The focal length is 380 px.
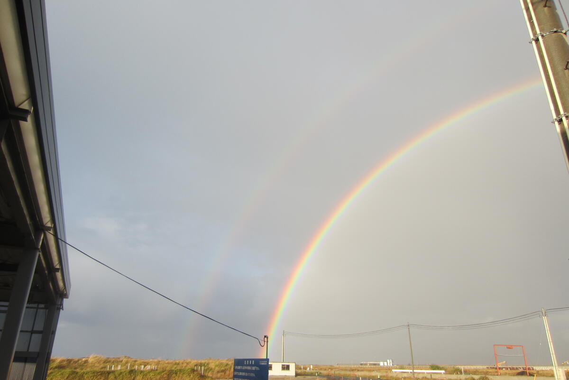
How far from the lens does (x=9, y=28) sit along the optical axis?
5.68 metres

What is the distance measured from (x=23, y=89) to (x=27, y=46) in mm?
1198

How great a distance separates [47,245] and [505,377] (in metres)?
58.3

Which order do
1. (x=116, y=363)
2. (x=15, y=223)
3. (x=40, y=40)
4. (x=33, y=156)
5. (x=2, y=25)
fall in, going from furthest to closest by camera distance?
(x=116, y=363), (x=15, y=223), (x=33, y=156), (x=40, y=40), (x=2, y=25)

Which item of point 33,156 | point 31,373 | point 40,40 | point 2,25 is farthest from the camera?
point 31,373

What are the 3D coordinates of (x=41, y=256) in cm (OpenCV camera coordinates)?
(-1119, 305, 1723)

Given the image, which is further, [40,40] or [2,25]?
[40,40]

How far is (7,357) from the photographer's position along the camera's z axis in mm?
12656

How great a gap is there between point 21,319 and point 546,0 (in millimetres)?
17931

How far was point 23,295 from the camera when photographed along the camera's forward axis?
514 inches

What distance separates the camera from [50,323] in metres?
28.3

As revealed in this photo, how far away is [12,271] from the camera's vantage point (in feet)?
69.1

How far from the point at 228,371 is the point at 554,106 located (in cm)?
6982

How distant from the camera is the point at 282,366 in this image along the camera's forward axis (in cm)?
6669

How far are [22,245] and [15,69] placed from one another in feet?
37.7

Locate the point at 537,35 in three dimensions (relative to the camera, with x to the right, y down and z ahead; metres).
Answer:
(5.40, -3.29, 8.00)

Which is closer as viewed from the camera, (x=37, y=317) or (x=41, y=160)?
(x=41, y=160)

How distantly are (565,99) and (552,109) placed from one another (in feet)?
0.86

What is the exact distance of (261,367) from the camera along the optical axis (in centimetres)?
1709

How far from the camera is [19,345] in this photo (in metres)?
25.3

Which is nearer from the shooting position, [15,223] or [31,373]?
[15,223]

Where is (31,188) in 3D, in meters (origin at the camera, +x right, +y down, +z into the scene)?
(-7.22, -0.04, 10.69)

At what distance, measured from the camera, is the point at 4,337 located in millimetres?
12555
